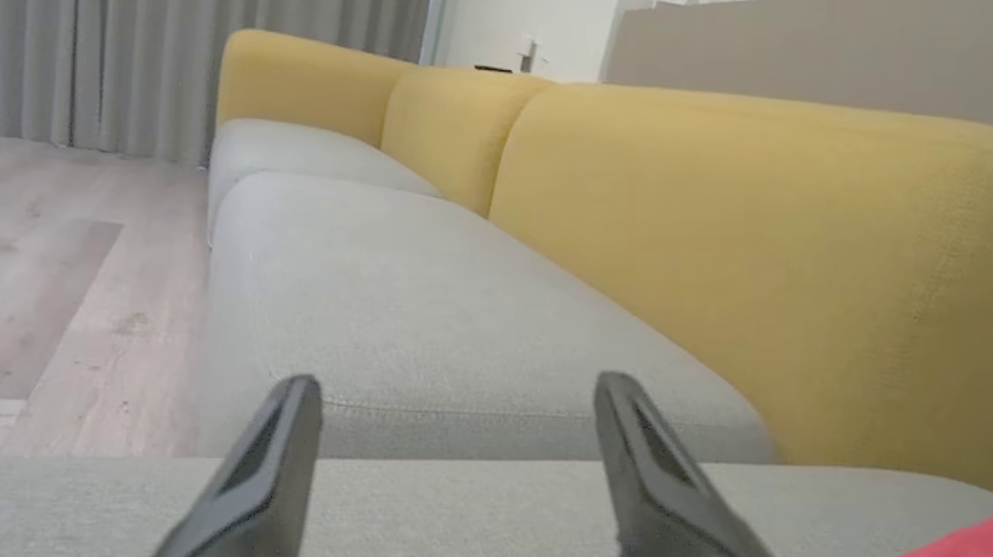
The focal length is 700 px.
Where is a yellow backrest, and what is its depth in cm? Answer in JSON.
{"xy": [870, 254], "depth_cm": 71.2}
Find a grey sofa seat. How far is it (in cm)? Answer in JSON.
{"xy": [379, 292], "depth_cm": 75.9}
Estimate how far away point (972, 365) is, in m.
0.69
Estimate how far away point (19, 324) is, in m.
1.34
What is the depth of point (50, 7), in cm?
297.7
